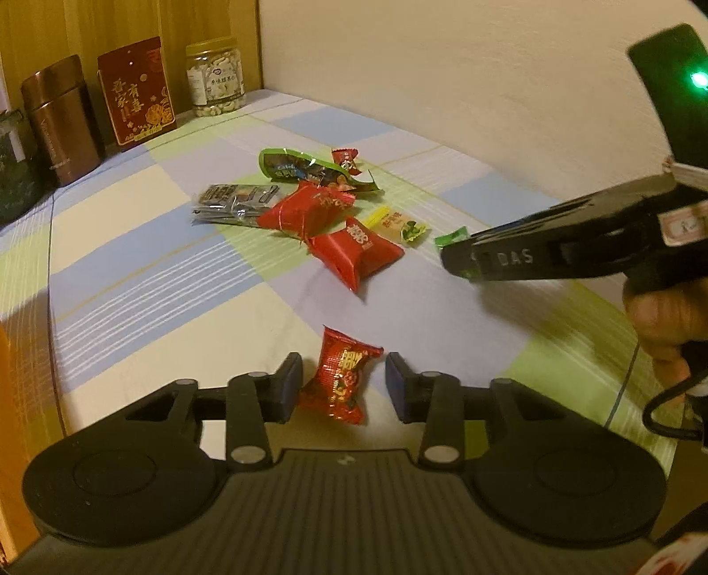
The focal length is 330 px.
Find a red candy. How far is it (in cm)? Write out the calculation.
Pixel: (343, 382)
Edge pixels: (329, 417), (357, 340)
Span in the image = √((357 - 329)² + (417 - 340)²) = 82 px
True span ≈ 4.0 cm
Depth = focal length · true span / span in the image = 330 · 4.0 / 82 = 16.1 cm
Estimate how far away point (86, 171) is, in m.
0.37
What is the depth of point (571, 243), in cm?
9.6
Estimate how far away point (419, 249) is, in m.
0.24
